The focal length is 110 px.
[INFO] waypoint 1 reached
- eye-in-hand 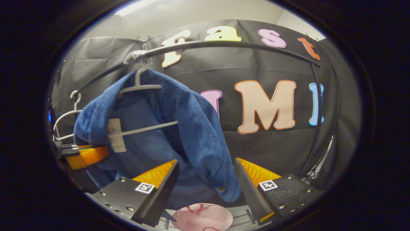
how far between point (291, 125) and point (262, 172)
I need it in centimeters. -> about 54.1 centimetres
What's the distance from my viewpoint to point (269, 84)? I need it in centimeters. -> about 44.1 centimetres
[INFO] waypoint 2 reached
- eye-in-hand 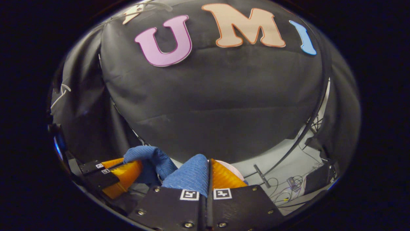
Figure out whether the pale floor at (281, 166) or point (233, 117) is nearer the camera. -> point (233, 117)
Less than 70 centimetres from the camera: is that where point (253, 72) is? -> yep
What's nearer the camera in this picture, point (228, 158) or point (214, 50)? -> point (214, 50)
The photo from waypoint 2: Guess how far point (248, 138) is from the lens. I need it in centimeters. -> about 66.4 centimetres
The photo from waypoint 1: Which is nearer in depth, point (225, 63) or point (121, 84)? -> point (121, 84)
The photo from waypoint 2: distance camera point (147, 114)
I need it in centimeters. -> about 55.5 centimetres
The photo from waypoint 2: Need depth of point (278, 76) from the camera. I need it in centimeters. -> about 37.8 centimetres
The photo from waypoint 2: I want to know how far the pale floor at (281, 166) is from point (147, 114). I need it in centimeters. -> about 125.9 centimetres
